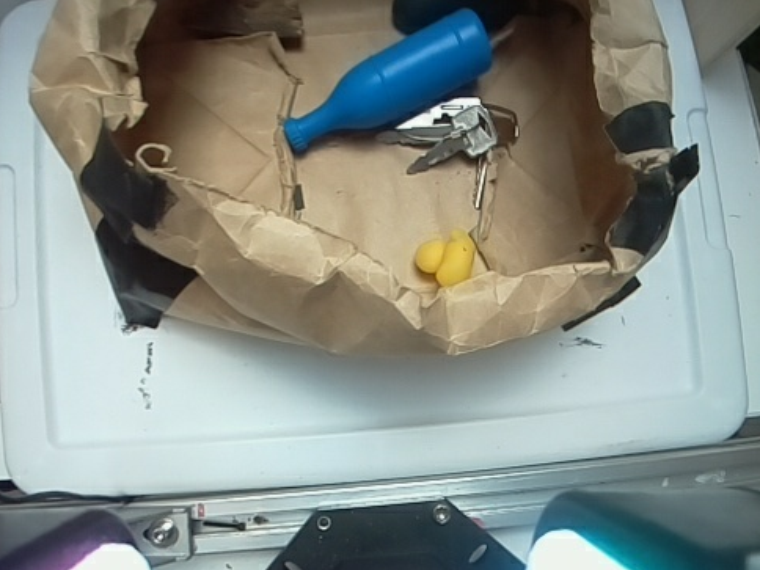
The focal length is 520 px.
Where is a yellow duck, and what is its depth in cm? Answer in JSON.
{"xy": [443, 259], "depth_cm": 26.1}
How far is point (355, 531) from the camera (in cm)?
26.0
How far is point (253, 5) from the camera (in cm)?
27.6
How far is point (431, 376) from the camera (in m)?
0.277
